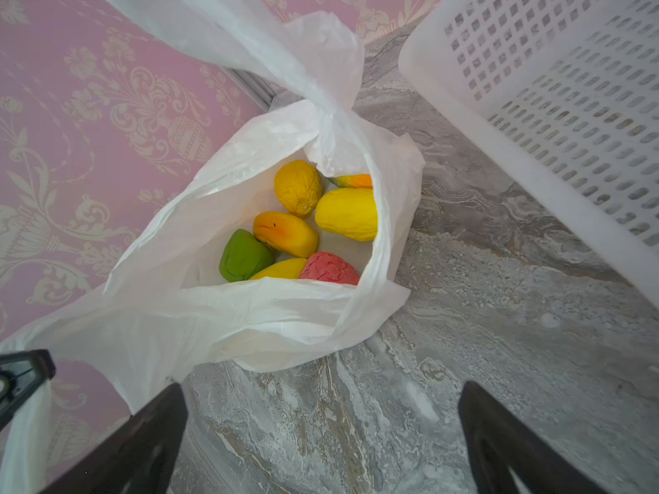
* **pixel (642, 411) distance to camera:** 6.7 inches.
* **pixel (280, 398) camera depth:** 13.0 inches.
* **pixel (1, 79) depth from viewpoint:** 15.1 inches.
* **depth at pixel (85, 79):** 17.8 inches.
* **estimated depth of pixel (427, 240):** 11.4 inches.
